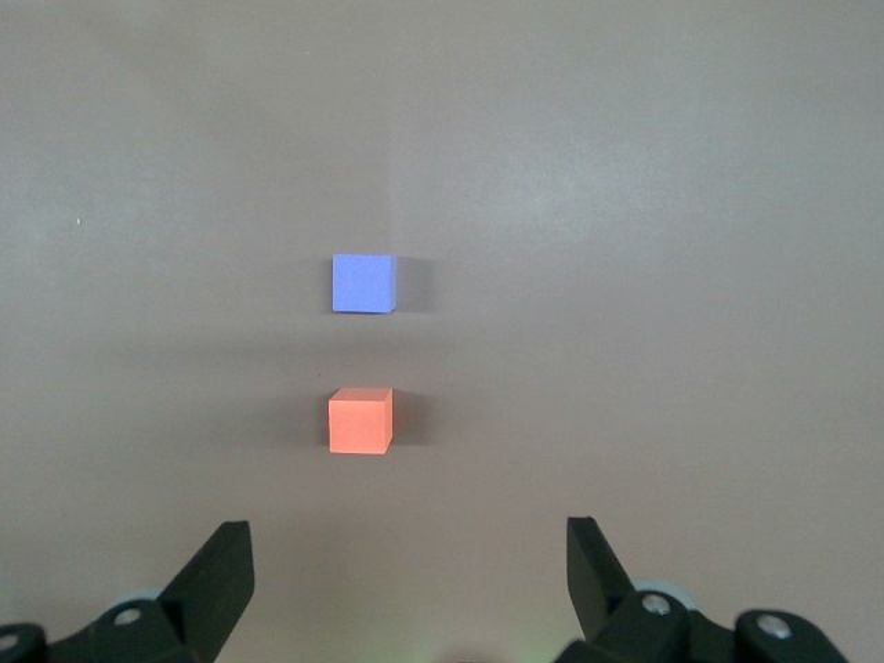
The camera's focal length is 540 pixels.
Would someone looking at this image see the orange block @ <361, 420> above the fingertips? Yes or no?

Yes.

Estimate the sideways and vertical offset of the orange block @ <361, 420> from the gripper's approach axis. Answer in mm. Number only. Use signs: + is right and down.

(-77, 83)

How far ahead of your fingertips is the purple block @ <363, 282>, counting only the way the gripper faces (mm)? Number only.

408

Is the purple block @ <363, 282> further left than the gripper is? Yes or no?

Yes.

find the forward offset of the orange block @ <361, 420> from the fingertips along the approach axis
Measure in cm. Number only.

41.4

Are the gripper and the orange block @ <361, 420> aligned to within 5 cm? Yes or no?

No.

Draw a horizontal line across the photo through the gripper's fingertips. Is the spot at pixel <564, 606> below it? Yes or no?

Yes.

